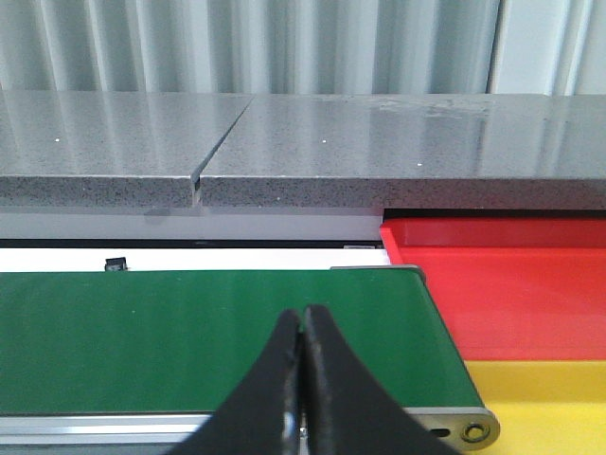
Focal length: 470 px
Question: How far must the arm move sideways so the gripper is aligned with the flat yellow plastic tray near (540, 399)? No need to be exact. Say it as you would aloud.
Answer: right by seventeen centimetres

Question: How far must the arm move sideways so the gripper is aligned with the flat red plastic tray near (502, 285)? No need to be exact. Say it as you would aloud.
Answer: right by twenty centimetres

Question: Determine if the end effector, advanced 24 centimetres along its pointing direction, would still be short of the flat yellow plastic tray near (540, 399). Answer yes or no.
Answer: no

